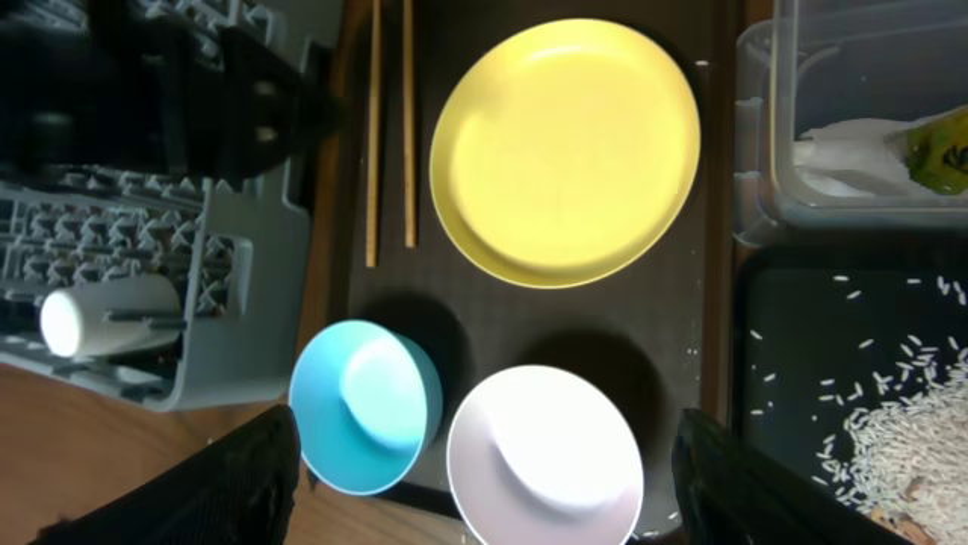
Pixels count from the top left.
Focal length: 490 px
In this image, the depth of the white bowl seen at column 546, row 476 is roughly 32cm.
Checking the black tray seen at column 613, row 330 against the yellow plate seen at column 566, row 149, the one nearer my gripper is the black tray.
To aim the arm at the white bowl seen at column 546, row 476, jog it 4cm to the right and 19cm down.
In the photo, the light blue bowl seen at column 365, row 391 is found to the left of the gripper.
